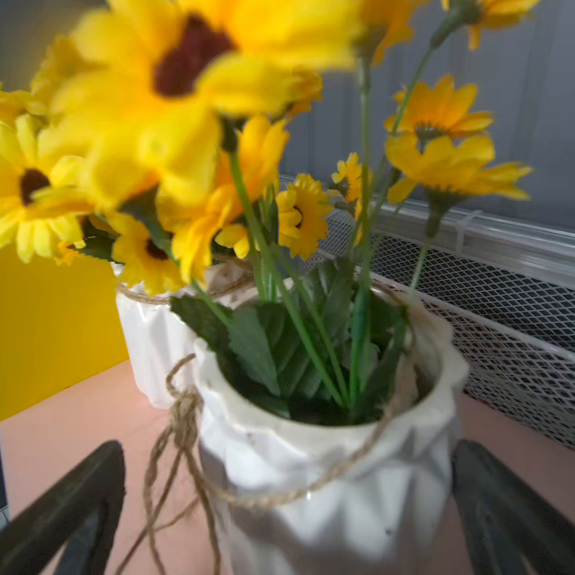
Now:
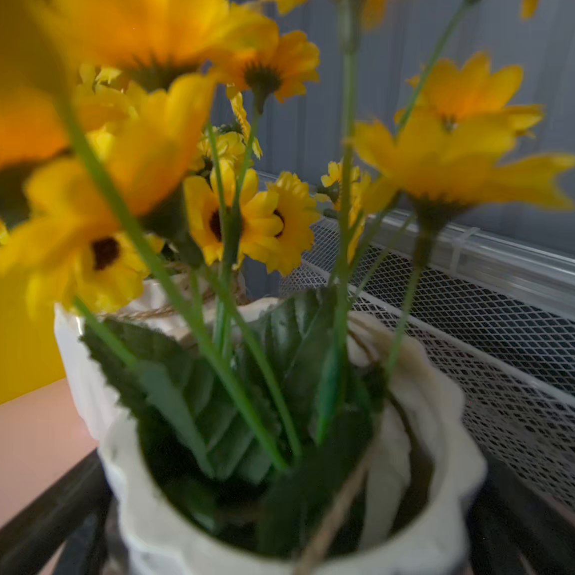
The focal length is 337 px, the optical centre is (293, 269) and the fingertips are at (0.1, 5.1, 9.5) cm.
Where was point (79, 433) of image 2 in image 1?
[141, 404]
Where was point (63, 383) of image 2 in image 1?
[124, 365]
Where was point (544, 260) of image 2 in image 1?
[542, 235]
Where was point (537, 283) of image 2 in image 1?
[534, 256]
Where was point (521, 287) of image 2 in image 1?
[520, 262]
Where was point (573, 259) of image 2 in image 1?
[569, 233]
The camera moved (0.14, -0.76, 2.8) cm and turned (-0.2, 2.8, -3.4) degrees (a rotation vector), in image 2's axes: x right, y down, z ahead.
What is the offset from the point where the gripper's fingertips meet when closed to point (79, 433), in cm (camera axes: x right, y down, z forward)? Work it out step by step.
In image 1: (141, 404)
Lens distortion: small
Corrected for the turn = (141, 404) rotated by (0.2, -2.8, 3.4) degrees = (113, 396)
Disparity in y = 396 - 433 = -37 px
Pixels from centre = 396 - 269 = 127 px
Depth = (focal length * move down - pixels from centre * move ahead) / disparity = (337 * (-0.76) - 127 * 2.8) / (-37) = (-256.12 - 355.6) / (-37) = -611.72 / (-37) = 16.5 cm
Right of the camera ≈ -10.5 cm
Down from the camera ≈ 7.5 cm
From the fingertips = (right, down, depth) - fingertips = (-10.5, 7.5, 16.5) - (0.1, 5.1, 9.5) = (-10.6, 2.4, 7.0) cm
If I closed now, would that point be between the fingertips? no
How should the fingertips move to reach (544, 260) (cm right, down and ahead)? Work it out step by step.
In image 1: (542, 235)
Lens distortion: small
Corrected for the turn = (542, 235) rotated by (0.2, -2.8, 3.4) degrees = (519, 249)
Disparity in x = 519 - 544 = -25 px
Pixels from centre = 519 - 293 = 226 px
Depth = (focal length * move right - pixels from centre * move ahead) / disparity = (337 * 0.14 - 226 * 2.8) / (-25) = (47.18 - 632.8) / (-25) = -585.62 / (-25) = 23.4 cm
Right of the camera = (x - centre x) * depth / focal length = (544 - 293) * 23.4 / 337 = 17.4 cm
Down from the camera = (y - centre y) * depth / focal length = (260 - 269) * 23.4 / 337 = -0.6 cm
From the fingertips = (right, down, depth) - fingertips = (17.4, -0.6, 23.4) - (0.1, 5.1, 9.5) = (17.3, -5.7, 13.9) cm
If I closed now, would that point be between the fingertips? no
